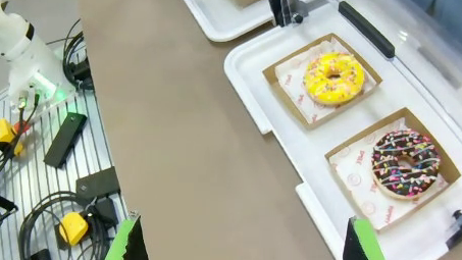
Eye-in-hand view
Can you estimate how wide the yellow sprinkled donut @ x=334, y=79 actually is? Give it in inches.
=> approximately 4 in
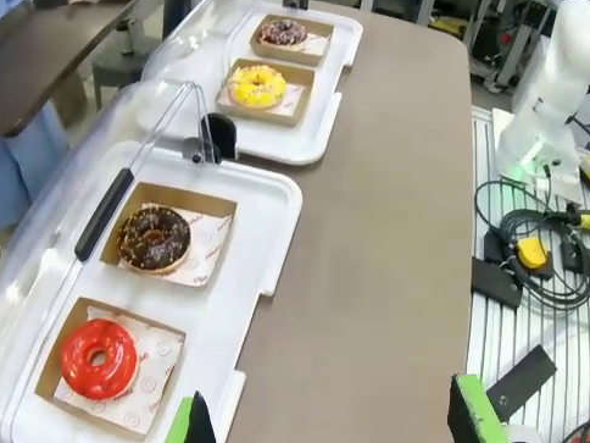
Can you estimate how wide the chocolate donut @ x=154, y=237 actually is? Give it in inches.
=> approximately 4 in
